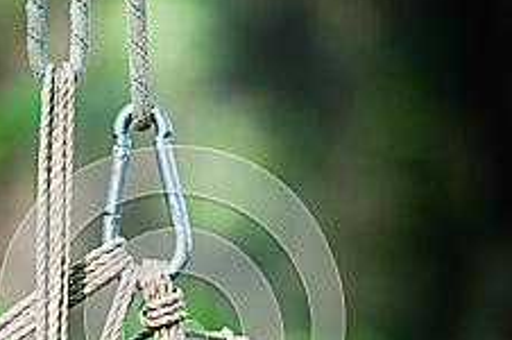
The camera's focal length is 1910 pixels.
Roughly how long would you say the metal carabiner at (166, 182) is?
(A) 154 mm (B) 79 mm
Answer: B
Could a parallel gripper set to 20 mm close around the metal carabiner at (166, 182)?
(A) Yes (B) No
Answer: B
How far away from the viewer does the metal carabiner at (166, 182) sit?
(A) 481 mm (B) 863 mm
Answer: B
